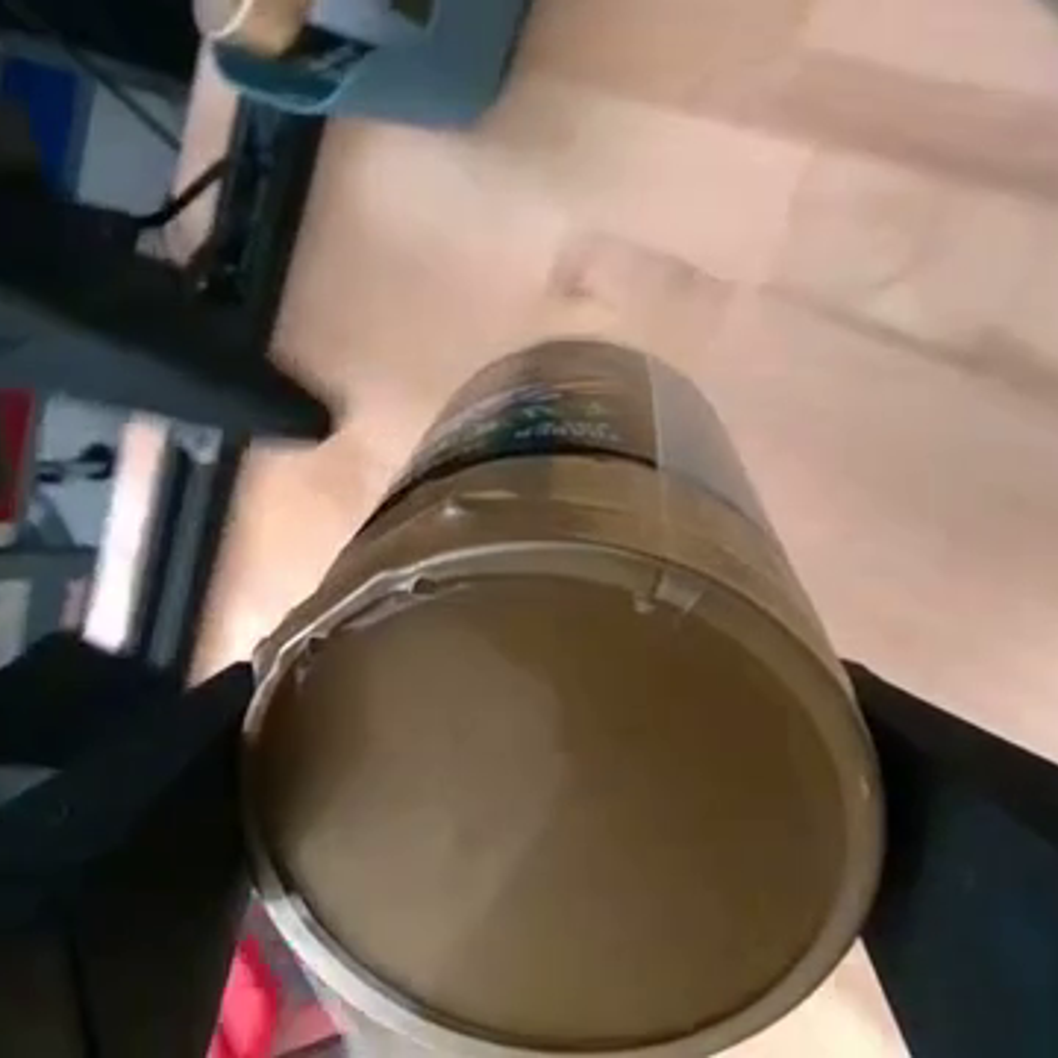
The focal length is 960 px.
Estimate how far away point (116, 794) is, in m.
0.07
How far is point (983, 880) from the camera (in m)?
0.07
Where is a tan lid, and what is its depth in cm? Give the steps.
Pixel: (565, 824)
Opposite edges: (251, 812), (874, 812)
Size in pixels = 874 - 251 = 623 px
True size ≈ 5.5 cm
Depth = focal length · true size / size in pixels = 960 · 5.5 / 623 = 8.5 cm
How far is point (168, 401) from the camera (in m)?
0.12
